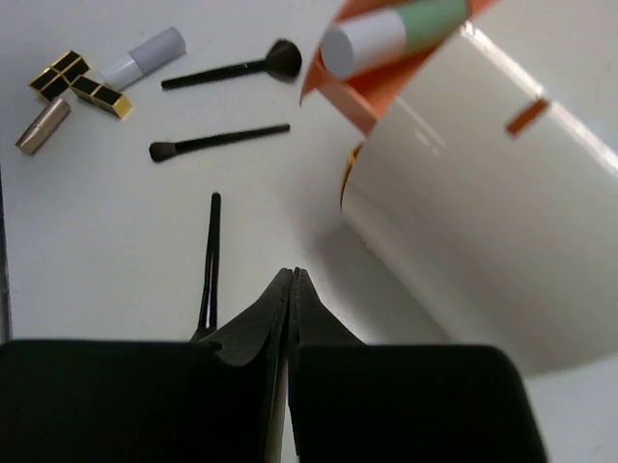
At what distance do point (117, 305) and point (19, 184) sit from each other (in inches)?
8.16

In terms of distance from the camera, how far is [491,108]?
0.184m

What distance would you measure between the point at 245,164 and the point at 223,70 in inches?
5.73

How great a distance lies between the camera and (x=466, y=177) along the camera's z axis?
192 mm

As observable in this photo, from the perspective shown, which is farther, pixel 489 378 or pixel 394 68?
pixel 394 68

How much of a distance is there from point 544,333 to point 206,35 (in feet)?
1.809

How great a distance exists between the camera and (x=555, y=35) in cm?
18.3

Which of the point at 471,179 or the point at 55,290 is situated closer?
the point at 471,179

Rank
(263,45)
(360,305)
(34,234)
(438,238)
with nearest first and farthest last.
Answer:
(438,238), (360,305), (34,234), (263,45)

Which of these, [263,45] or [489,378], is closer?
[489,378]

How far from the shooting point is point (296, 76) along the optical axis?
1.640 ft

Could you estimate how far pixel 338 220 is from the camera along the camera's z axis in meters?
0.422

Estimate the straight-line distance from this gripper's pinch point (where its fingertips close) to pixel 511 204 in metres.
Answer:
0.114

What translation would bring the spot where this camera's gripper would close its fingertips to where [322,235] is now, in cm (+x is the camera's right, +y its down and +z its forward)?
(2.0, -1.8, 26.6)

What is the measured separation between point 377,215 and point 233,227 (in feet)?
0.703

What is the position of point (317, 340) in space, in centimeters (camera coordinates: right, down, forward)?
(0.2, 2.2, 8.1)

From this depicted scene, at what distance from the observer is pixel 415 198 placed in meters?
0.216

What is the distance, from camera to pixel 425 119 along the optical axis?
199 mm

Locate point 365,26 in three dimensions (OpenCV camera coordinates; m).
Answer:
(0.033, -0.124, 0.220)

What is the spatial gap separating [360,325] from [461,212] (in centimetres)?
20.8

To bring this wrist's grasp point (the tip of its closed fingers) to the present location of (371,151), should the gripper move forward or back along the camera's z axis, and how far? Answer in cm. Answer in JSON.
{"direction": "forward", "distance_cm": 7.5}

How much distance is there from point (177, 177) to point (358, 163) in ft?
0.930

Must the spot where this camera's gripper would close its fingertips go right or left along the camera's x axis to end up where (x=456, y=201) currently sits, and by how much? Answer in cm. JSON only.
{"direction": "right", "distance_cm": 8.4}

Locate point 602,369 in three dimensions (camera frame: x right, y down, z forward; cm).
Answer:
(28.0, 12.7, 35.8)

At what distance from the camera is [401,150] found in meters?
0.211

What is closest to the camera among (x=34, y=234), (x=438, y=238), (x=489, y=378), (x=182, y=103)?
(x=489, y=378)

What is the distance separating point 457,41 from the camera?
0.192m
